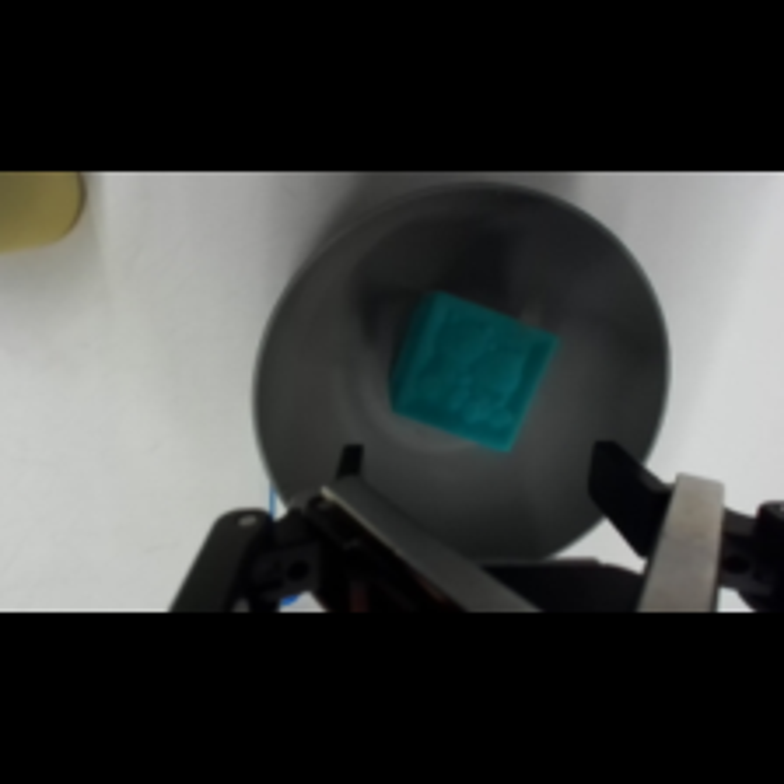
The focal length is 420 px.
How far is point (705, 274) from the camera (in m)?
0.233
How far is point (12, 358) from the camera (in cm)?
21.3
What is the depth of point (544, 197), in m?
0.158
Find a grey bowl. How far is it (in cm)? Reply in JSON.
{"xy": [334, 337], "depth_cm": 21.8}
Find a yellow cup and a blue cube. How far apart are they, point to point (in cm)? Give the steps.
Yellow cup: pixel (36, 208), depth: about 16.4 cm
Blue cube: pixel (463, 369), depth: about 18.6 cm
Gap in the image plane: about 17.9 cm
Depth gap = 18.6 - 16.4 = 2.2 cm
Straight-line distance = sqrt(gap in the image plane^2 + depth gap^2) = sqrt(17.9^2 + 2.2^2) = 18.0 cm
